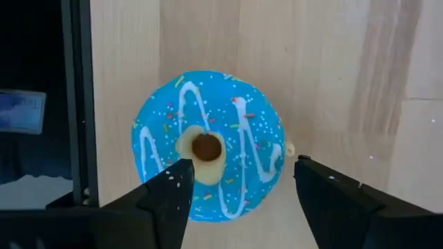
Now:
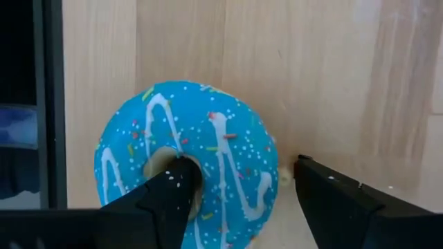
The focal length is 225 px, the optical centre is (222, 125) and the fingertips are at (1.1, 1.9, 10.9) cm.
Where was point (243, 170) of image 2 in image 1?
[260, 142]
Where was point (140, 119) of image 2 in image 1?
[173, 102]
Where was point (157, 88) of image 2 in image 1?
[187, 76]
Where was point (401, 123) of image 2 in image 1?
[382, 107]
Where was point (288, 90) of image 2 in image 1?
[292, 79]
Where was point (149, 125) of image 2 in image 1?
[182, 107]
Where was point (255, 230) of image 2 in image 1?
[266, 190]
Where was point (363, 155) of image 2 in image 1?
[351, 132]
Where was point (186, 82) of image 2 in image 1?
[211, 72]
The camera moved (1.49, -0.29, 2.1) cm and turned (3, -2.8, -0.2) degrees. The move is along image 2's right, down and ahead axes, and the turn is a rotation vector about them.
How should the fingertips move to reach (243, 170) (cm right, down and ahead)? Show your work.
In image 1: (260, 142)
Lens distortion: small
Corrected for the turn = (260, 142) rotated by (-3, 2.8, 0.2) degrees = (272, 154)
Disparity in x = 272 − 243 = 29 px
Pixels from centre = 272 − 222 = 50 px
Depth = (focal length × move right − pixels from centre × move ahead) ÷ disparity = (225 × 1.49 − 50 × 2.1) ÷ 29 = (335.25 − 105) ÷ 29 = 230.25 ÷ 29 = 7.9 cm
Right of the camera = (x − centre x) × depth ÷ focal length = (243 − 222) × 7.9 ÷ 225 = 0.7 cm
Down from the camera = (y − centre y) × depth ÷ focal length = (170 − 125) × 7.9 ÷ 225 = 1.6 cm
From the fingertips = (right, down, depth) − fingertips = (0.7, 1.6, 7.9) − (1.1, 1.9, 10.9) = (-0.4, -0.3, -3.0) cm
If I closed now, would that point be between the fingertips? maybe
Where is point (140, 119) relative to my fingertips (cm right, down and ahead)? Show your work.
In image 1: (173, 102)
Lens distortion: small
Corrected for the turn = (173, 102) rotated by (-3, 2.8, 0.2) degrees = (185, 114)
Disparity in x = 185 − 140 = 45 px
Pixels from centre = 185 − 222 = -37 px
Depth = (focal length × move right − pixels from centre × move ahead) ÷ disparity = (225 × 1.49 − (-37) × 2.1) ÷ 45 = (335.25 − (-77.7)) ÷ 45 = 412.95 ÷ 45 = 9.2 cm
Right of the camera = (x − centre x) × depth ÷ focal length = (140 − 222) × 9.2 ÷ 225 = -3.4 cm
Down from the camera = (y − centre y) × depth ÷ focal length = (119 − 125) × 9.2 ÷ 225 = -0.2 cm
From the fingertips = (right, down, depth) − fingertips = (-3.4, -0.2, 9.2) − (1.1, 1.9, 10.9) = (-4.5, -2.1, -1.7) cm
If I closed now, would that point be between the fingertips? no
